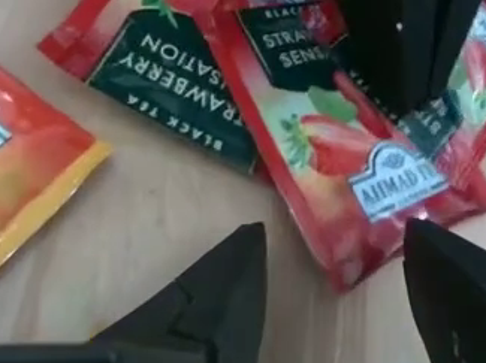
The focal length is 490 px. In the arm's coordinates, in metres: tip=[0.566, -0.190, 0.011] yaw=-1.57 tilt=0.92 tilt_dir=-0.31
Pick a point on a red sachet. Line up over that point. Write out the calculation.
Red sachet: at (379, 174)
Spot straight below the gripper: (329, 233)
Error right in the image ≈ 0.014 m
Error up in the image ≈ 0.016 m
Image right, in the arm's axes = (cos(yaw), sin(yaw)) = (cos(-1.57), sin(-1.57)) = (0.001, -1.000)
Image up, in the arm's axes = (-sin(yaw), cos(yaw)) = (1.000, 0.001)
Move = error right · image right + error up · image up = 0.014 · (0.001, -1.000) + 0.016 · (1.000, 0.001) = (0.016, -0.014) m
New position = tip + move = (0.566, -0.190) + (0.016, -0.014) = (0.582, -0.204) m
Distance to move = √(0.016² + (-0.014)²) = 0.021 m
Lined up to begin with (within 0.02 m)? 0.021 ≥ 0.02, so no
